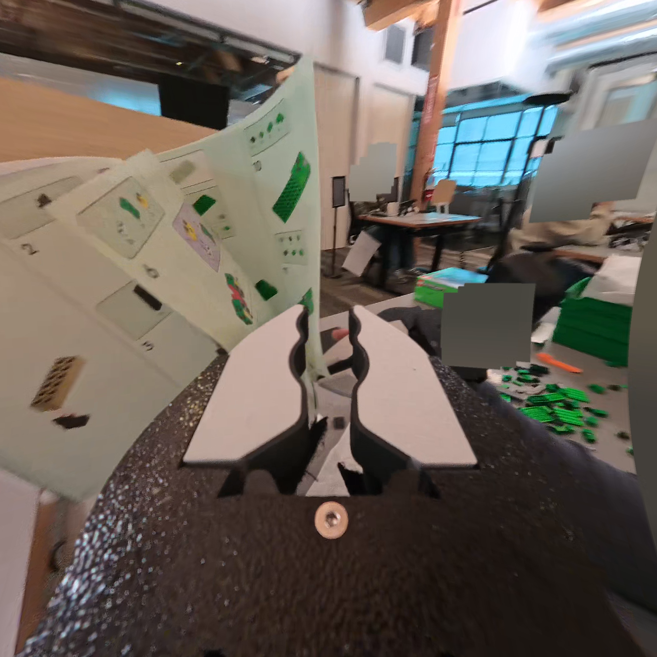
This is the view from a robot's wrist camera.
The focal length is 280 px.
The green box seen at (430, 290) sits 0.9 m from the camera.
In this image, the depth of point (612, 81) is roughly 4.6 m.
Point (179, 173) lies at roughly 0.2 m from the camera.
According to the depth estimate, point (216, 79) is 3.1 m from the camera.
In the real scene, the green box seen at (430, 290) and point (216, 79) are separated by 3.9 m, point to point.
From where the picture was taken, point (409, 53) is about 4.2 m away.
